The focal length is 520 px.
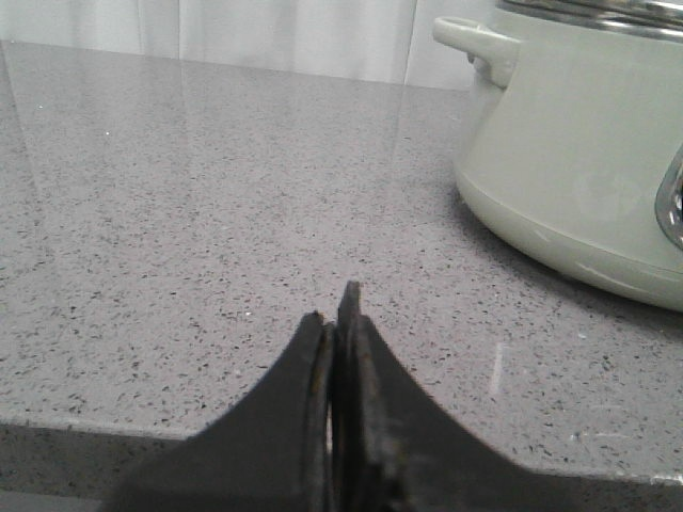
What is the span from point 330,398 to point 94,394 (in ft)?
0.400

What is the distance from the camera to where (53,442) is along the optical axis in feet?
0.586

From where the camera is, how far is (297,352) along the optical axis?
0.328 feet

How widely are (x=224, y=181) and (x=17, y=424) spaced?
225 mm

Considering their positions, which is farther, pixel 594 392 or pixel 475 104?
pixel 475 104

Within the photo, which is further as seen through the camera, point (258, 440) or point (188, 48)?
point (188, 48)

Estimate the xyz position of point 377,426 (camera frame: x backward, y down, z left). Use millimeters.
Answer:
(-73, 27, -5)

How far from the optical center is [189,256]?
0.282 m

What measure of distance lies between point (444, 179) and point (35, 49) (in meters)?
0.615

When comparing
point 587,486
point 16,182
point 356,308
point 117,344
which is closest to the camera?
point 356,308

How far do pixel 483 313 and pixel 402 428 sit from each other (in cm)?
20.1

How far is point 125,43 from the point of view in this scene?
0.749 metres

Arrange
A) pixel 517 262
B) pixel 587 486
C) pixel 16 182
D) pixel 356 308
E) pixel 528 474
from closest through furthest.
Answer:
pixel 528 474 → pixel 356 308 → pixel 587 486 → pixel 517 262 → pixel 16 182

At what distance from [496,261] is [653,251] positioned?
0.280 feet

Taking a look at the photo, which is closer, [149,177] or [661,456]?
[661,456]

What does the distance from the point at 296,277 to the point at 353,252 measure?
45mm

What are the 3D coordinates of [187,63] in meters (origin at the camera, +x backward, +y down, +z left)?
(-0.735, -0.236, 0.217)

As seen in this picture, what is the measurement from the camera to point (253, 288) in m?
0.260

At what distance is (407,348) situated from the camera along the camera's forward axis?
0.758ft

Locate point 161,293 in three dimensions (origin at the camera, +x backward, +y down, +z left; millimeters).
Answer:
(-250, 29, 86)

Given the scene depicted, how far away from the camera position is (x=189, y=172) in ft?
1.269

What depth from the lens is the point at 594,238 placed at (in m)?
0.255

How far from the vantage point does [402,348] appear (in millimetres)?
231
